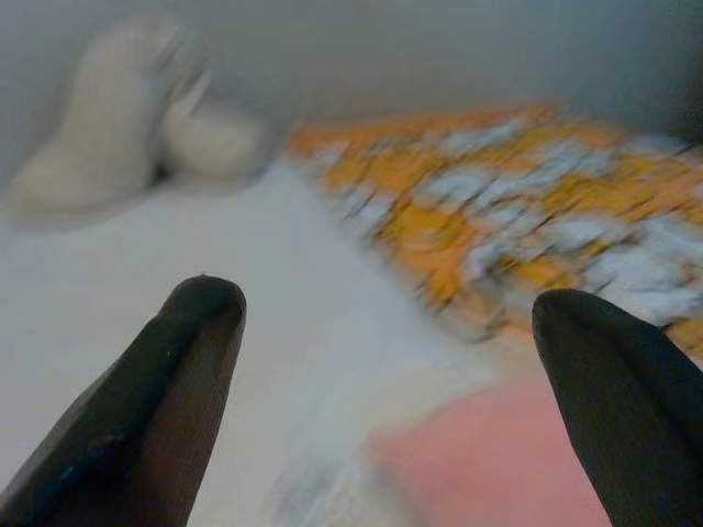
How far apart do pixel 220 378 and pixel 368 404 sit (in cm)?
35.1

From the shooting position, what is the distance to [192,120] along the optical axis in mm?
825

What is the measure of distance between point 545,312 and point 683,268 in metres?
0.593

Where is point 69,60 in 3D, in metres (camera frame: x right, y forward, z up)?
(-0.532, 0.826, 0.383)

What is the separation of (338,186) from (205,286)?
744mm

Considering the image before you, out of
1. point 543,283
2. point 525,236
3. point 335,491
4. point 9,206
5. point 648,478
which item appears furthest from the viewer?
point 9,206

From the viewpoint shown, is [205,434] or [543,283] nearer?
[205,434]

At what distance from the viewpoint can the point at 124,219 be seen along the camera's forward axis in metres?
0.798

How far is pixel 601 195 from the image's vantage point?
2.424ft

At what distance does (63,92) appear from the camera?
84.6 centimetres

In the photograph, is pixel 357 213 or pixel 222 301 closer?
pixel 222 301

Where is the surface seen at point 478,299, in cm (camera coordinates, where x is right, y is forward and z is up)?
(14.3, 51.8, -3.9)

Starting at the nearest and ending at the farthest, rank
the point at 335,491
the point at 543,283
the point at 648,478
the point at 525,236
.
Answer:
the point at 648,478 < the point at 335,491 < the point at 543,283 < the point at 525,236

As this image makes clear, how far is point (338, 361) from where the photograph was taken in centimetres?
46.9

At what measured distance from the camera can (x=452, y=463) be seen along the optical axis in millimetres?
271

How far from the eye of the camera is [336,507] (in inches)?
13.31

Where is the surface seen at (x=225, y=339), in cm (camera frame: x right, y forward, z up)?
(-2.5, 8.8, -1.5)

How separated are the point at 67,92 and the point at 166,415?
3.146ft

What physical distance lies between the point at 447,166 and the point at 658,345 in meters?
0.832

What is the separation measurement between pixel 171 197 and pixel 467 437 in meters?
0.751

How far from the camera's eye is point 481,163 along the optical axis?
2.879ft

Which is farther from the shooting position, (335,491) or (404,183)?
(404,183)

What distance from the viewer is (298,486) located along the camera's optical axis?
35.4cm
